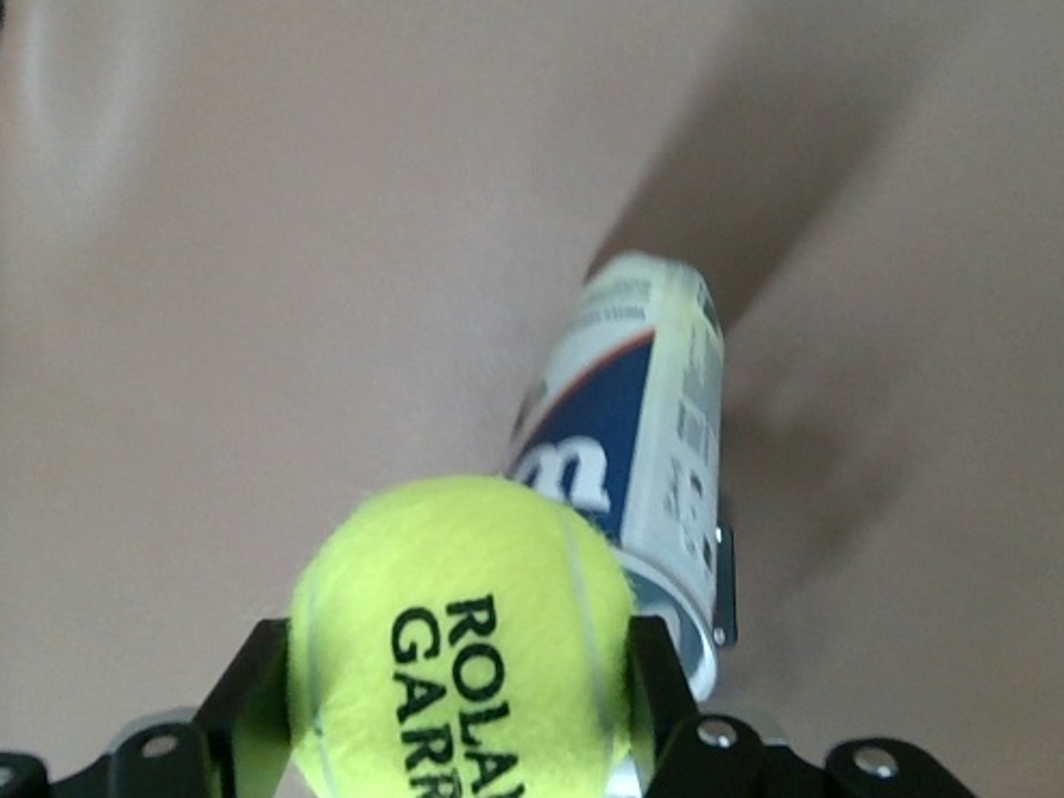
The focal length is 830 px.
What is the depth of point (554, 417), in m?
0.267
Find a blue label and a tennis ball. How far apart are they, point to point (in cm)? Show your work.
Blue label: pixel (575, 462), depth ≈ 23.9 cm
Tennis ball: pixel (460, 618), depth ≈ 13.3 cm
Difference in the image plane ≈ 2.8 cm
Depth difference = 23.9 - 13.3 = 10.6 cm
Total distance = √(difference in the image plane² + depth difference²) = √(2.8² + 10.6²) = 11.0 cm
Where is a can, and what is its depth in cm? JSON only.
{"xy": [618, 425], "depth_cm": 25.3}
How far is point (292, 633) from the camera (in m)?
0.144
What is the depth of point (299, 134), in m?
0.400
